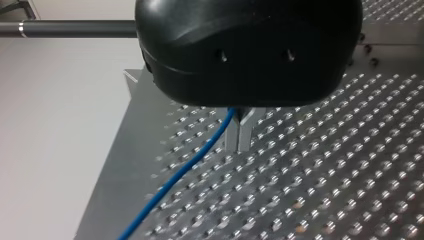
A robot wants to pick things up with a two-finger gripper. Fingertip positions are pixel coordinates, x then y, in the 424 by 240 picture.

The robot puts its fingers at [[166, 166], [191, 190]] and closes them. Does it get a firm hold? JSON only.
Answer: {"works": true}

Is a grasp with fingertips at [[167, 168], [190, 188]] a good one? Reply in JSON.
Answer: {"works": true}

